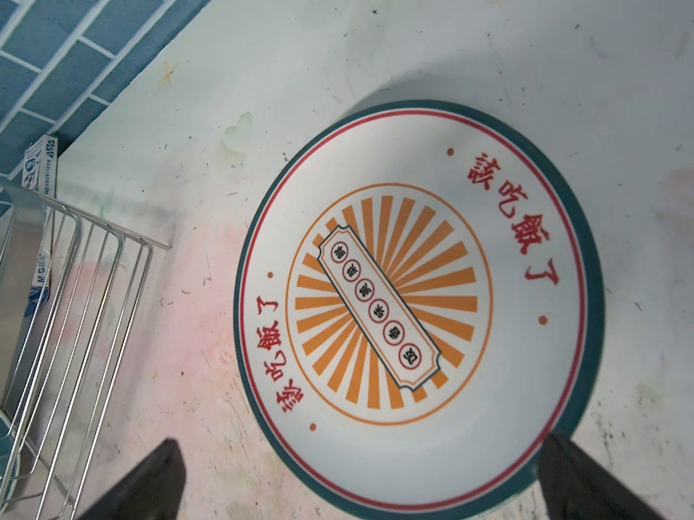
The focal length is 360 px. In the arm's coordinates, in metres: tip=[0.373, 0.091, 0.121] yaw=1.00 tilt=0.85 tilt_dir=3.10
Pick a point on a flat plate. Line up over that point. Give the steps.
Flat plate: pixel (418, 312)
Where the gripper would land: (442, 409)
Offset right in the image ≈ -0.009 m
Offset up in the image ≈ 0.040 m
Image right, in the arm's axes = (cos(yaw), sin(yaw)) = (cos(1.00), sin(1.00)) = (0.540, 0.841)
Image up, in the arm's axes = (-sin(yaw), cos(yaw)) = (-0.841, 0.540)
Move = offset right · image right + offset up · image up = -0.009 · (0.540, 0.841) + 0.040 · (-0.841, 0.540) = (-0.038, 0.014) m
New position = tip + move = (0.373, 0.091) + (-0.038, 0.014) = (0.335, 0.105) m
Length of the move = √((-0.038)² + 0.014²) = 0.040 m
Already lined up (within 0.02 m)? 0.040 ≥ 0.02, so no
